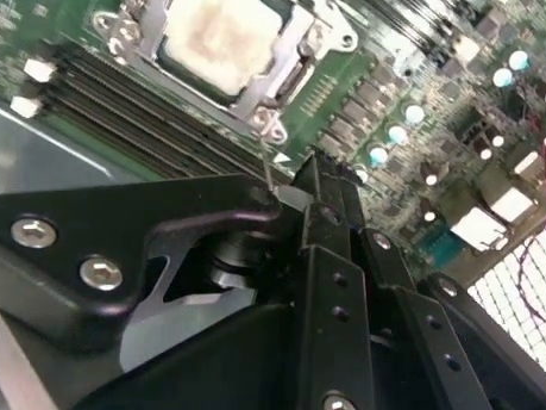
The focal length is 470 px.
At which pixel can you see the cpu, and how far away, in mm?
[219, 24], 202 mm

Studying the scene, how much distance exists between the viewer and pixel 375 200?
25.1 centimetres

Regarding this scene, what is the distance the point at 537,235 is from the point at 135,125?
0.650ft

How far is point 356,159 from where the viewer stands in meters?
0.24

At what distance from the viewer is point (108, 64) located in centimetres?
22.2

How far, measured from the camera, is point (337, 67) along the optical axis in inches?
8.47

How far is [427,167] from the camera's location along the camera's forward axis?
0.764ft

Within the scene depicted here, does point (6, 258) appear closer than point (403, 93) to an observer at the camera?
Yes

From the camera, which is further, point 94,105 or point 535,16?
point 94,105

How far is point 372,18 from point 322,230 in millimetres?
130

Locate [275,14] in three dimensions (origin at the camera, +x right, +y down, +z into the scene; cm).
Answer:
(0.1, -8.0, 19.9)

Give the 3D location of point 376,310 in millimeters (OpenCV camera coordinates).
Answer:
(23, 23, 102)

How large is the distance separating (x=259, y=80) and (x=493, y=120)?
11.3 cm

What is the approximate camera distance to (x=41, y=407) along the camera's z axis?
6.4 centimetres

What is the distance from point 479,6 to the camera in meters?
0.19

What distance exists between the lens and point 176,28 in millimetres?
205

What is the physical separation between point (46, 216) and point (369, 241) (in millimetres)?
75

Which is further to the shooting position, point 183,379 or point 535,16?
point 535,16
